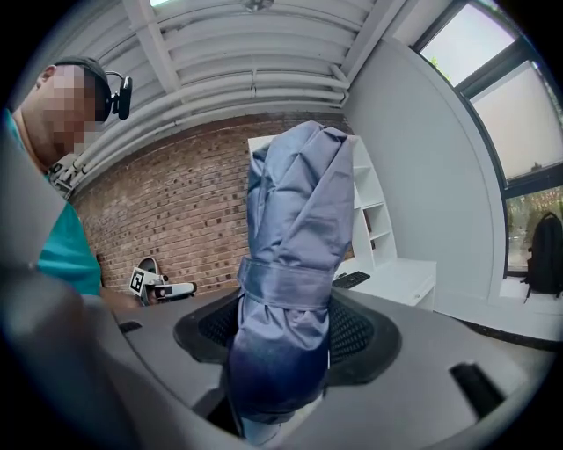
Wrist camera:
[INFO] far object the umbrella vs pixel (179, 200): pixel (179, 200)
